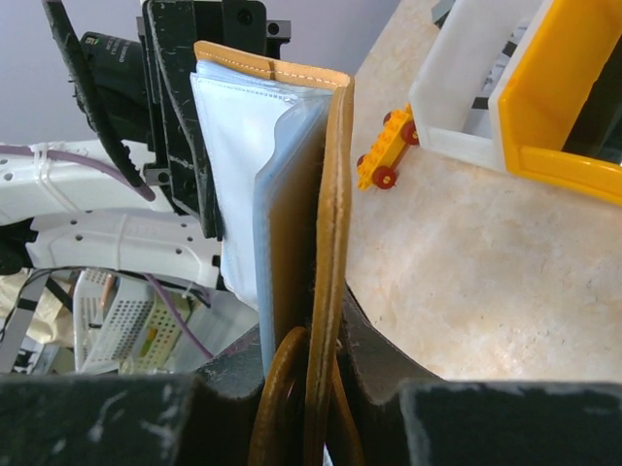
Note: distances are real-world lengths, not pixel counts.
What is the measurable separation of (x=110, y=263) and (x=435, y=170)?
1.220ft

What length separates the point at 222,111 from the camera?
0.463 ft

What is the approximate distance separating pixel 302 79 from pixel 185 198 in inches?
4.94

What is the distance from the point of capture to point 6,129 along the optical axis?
647 mm

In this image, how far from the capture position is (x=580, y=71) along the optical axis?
328 mm

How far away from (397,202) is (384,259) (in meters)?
0.073

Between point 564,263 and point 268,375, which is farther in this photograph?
point 564,263

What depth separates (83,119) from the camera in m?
0.670

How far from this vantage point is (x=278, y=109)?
123 millimetres

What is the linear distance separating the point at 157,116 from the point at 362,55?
598 mm

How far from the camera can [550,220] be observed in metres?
0.339

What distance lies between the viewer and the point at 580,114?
336 mm

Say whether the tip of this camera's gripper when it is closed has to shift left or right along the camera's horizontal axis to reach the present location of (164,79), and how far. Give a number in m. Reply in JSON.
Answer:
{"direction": "left", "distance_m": 0.071}

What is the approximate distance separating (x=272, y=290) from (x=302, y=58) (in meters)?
0.709

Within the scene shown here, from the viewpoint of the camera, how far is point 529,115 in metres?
0.325

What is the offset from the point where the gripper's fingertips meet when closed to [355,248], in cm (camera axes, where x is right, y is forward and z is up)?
(5.5, 39.6, 0.2)

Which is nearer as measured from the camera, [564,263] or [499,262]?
[564,263]

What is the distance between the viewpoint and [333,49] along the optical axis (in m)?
0.726

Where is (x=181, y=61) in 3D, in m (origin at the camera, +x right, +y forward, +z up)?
(-0.061, 0.200, 0.081)

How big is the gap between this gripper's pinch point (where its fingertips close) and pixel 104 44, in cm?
20.4

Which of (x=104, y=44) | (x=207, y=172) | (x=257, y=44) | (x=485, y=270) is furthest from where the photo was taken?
(x=485, y=270)

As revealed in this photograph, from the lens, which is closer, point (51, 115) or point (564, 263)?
point (564, 263)

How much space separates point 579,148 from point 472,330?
0.578 feet

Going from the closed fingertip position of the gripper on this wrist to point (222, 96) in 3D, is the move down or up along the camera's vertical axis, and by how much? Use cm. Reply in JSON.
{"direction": "up", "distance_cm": 6.6}

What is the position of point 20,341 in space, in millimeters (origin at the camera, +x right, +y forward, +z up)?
(-496, 733, -186)

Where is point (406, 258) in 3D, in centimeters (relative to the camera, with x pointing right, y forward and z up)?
(10.6, 46.1, -2.9)

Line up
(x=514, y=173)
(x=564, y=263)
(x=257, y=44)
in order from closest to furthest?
1. (x=257, y=44)
2. (x=564, y=263)
3. (x=514, y=173)
